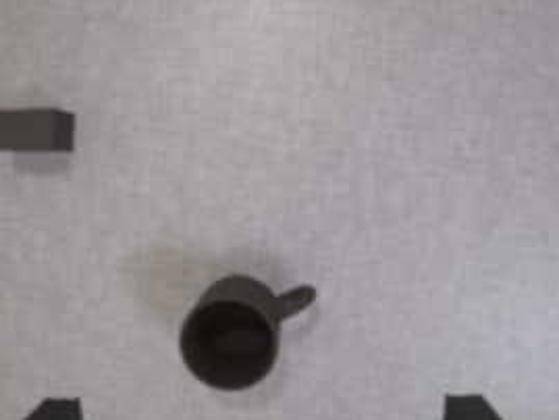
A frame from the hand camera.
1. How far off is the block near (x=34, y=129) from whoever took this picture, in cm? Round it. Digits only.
42
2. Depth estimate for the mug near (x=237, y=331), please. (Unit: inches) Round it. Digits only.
19
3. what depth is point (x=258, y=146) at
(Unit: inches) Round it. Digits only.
18
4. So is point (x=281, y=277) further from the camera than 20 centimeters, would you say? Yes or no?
yes
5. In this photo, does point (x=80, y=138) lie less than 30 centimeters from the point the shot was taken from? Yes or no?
no
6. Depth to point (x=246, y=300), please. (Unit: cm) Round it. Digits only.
39
